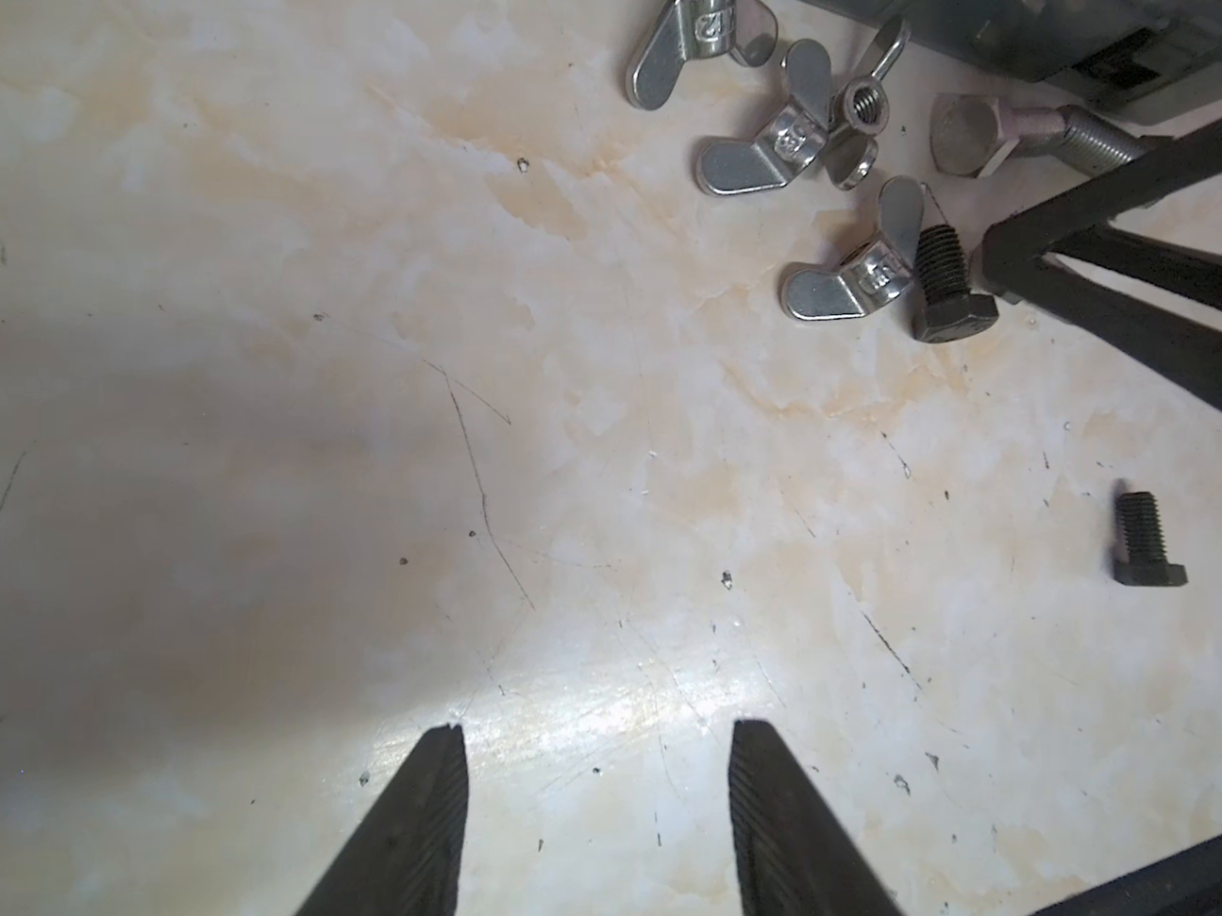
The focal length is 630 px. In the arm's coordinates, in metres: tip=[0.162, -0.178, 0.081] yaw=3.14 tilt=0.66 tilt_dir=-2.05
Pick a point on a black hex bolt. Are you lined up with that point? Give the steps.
Black hex bolt: pixel (1145, 570)
Going straight down, the gripper lands at: (491, 655)
Offset right in the picture ≈ 0.241 m
Offset up in the picture ≈ 0.009 m
Picture right, in the arm's axes = (cos(yaw), sin(yaw)) = (cos(3.14), sin(3.14)) = (-1.000, 0.002)
Picture up, in the arm's axes = (-sin(yaw), cos(yaw)) = (-0.002, -1.000)
Move = offset right × picture right + offset up × picture up = 0.241 × (-1.000, 0.002) + 0.009 × (-0.002, -1.000) = (-0.241, -0.009) m
Target = tip + move = (0.162, -0.178) + (-0.241, -0.009) = (-0.079, -0.187) m
Length of the move = √((-0.241)² + (-0.009)²) = 0.241 m
Lined up (within 0.02 m)? 0.241 ≥ 0.02, so no
